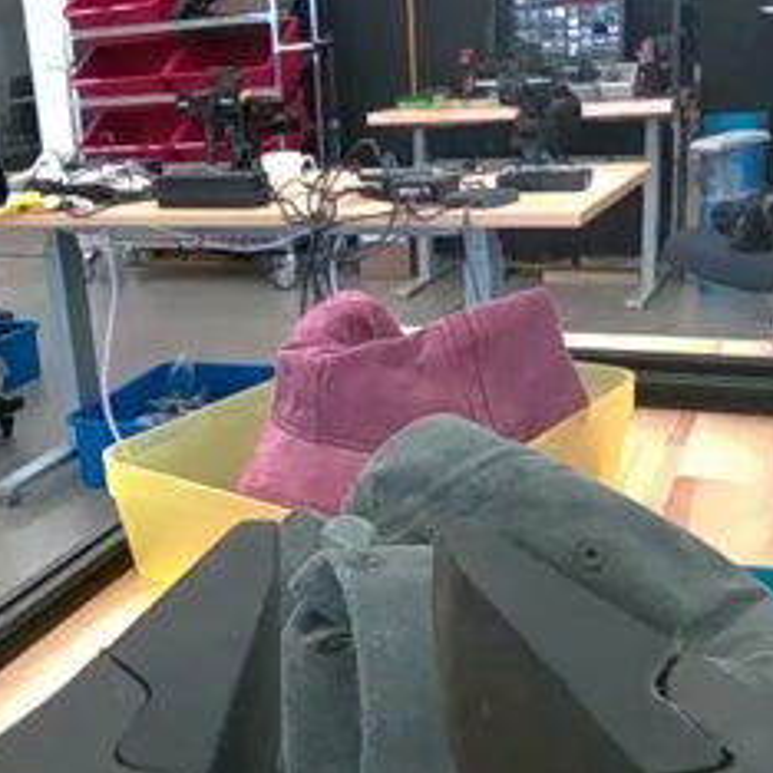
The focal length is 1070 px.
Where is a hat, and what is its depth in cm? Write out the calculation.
Position in the image: (368, 378)
Edges: (266, 430), (556, 320)
Apparent span = sqrt((556 - 266)**2 + (430 - 320)**2) = 310 px
Real span ~ 14.9 cm
Depth = focal length * real span / apparent span = 1070 * 14.9 / 310 = 51.4 cm
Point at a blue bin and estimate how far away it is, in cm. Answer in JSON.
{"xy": [163, 384], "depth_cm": 338.1}
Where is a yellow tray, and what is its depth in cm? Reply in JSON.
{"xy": [213, 441], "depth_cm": 58.8}
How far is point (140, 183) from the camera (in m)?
2.701
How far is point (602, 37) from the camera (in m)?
4.363
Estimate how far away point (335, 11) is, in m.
5.123
